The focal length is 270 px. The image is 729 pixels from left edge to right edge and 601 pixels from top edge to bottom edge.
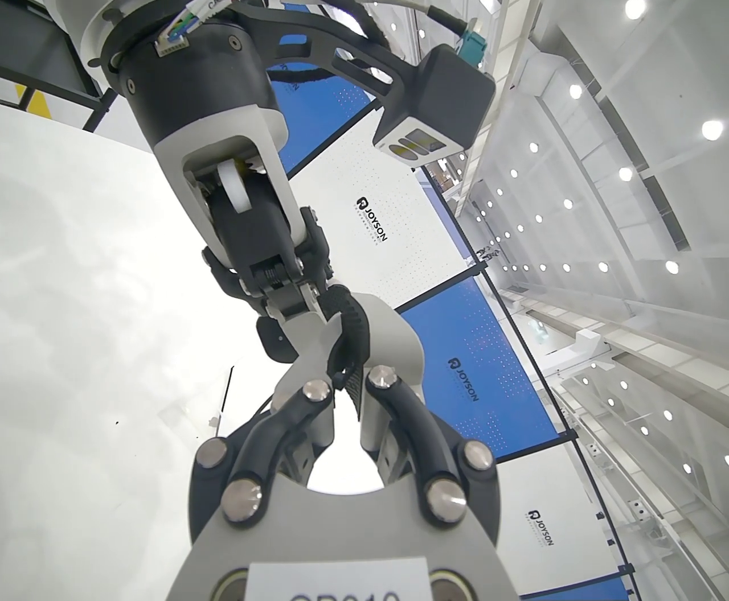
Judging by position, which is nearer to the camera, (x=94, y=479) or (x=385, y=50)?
(x=385, y=50)

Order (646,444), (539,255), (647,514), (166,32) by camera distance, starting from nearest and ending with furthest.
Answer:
(166,32)
(647,514)
(646,444)
(539,255)

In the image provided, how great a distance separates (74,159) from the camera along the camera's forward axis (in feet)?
0.98

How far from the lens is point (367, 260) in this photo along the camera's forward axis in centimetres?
159.5

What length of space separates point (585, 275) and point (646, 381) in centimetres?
174.5

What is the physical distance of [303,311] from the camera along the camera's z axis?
133mm

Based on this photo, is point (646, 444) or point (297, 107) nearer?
point (297, 107)

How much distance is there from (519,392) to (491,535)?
5.924 feet

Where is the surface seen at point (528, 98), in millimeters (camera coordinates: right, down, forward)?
(2364, -2684, 3692)

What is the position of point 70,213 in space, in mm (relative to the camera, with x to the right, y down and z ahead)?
(-293, -81, 272)

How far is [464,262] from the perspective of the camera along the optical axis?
1500mm

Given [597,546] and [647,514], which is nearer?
[597,546]

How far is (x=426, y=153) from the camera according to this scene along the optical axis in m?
0.15

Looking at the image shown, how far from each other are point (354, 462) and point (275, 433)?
0.50 m

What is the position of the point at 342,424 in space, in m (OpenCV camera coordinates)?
(-0.028, 0.244, 0.516)

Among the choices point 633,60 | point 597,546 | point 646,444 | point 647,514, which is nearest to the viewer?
point 597,546

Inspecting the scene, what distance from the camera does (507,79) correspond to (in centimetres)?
340.7

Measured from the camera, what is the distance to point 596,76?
9.093ft

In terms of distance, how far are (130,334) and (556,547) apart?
10.066 feet

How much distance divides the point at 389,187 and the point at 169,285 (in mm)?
1365

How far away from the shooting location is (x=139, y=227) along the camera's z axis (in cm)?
34.0

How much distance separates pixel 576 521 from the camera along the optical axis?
1888 millimetres

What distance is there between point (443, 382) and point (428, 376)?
93 millimetres
